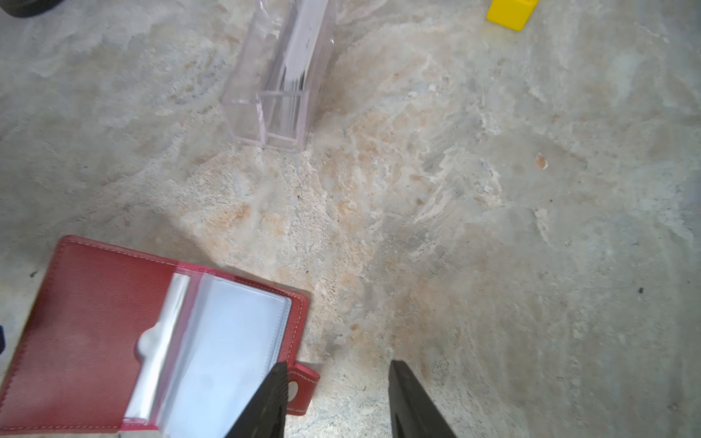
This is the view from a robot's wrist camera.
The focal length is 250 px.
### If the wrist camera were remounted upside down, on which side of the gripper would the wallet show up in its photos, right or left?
Right

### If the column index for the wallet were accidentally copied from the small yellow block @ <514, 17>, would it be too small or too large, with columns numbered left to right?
Too large

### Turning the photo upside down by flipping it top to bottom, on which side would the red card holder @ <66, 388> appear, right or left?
Left

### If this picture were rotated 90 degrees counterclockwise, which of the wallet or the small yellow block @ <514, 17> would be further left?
The small yellow block

